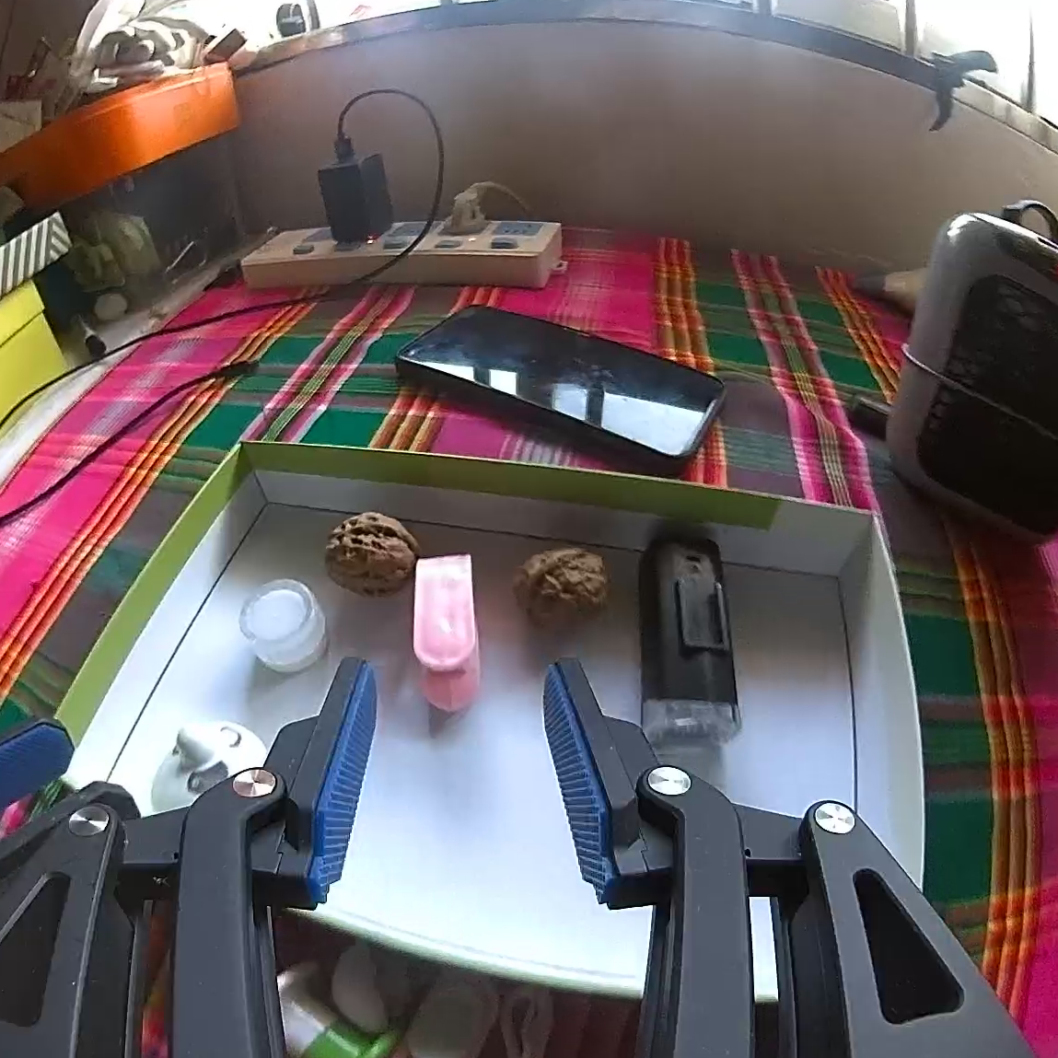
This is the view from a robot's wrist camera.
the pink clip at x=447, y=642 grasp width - 2 centimeters
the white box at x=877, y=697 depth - 13 centimeters
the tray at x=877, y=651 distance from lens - 14 centimeters
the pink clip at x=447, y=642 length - 5 centimeters
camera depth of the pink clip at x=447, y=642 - 16 centimeters
